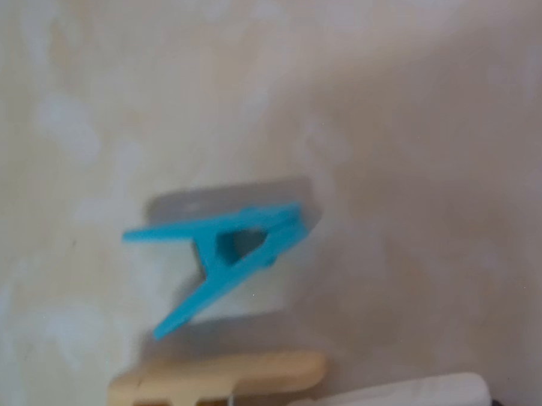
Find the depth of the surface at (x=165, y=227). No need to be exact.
5 inches
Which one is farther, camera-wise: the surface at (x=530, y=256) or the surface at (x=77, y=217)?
The surface at (x=77, y=217)
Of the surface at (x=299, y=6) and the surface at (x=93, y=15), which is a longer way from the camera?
The surface at (x=93, y=15)
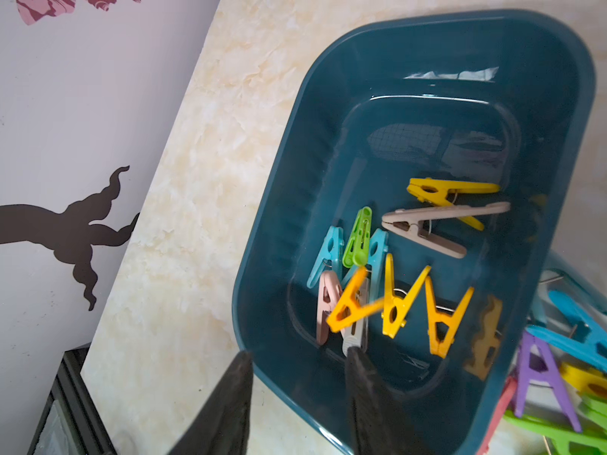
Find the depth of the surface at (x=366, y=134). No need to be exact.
9 inches
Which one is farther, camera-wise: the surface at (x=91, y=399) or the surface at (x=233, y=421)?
The surface at (x=91, y=399)
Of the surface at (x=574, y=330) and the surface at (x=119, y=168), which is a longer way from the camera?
The surface at (x=119, y=168)
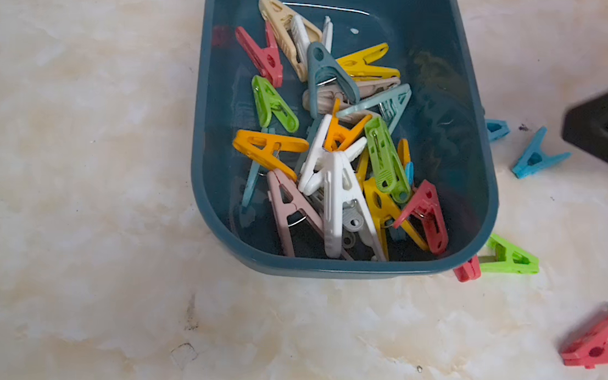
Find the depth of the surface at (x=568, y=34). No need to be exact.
15 inches
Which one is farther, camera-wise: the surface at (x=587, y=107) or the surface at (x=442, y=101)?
The surface at (x=442, y=101)
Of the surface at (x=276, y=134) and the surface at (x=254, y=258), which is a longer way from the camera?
The surface at (x=276, y=134)
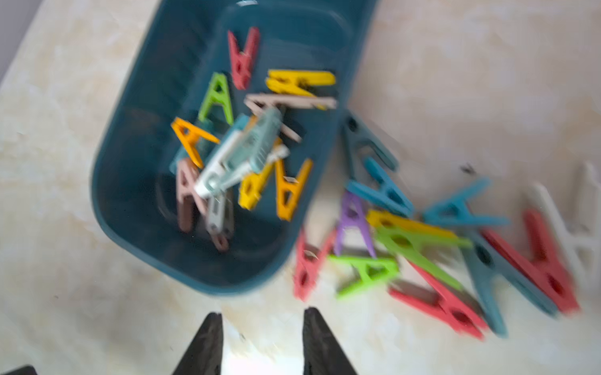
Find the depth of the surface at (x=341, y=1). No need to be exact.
9 inches
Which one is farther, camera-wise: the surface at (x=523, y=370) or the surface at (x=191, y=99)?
The surface at (x=191, y=99)
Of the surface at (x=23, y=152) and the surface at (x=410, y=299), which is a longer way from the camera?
The surface at (x=23, y=152)
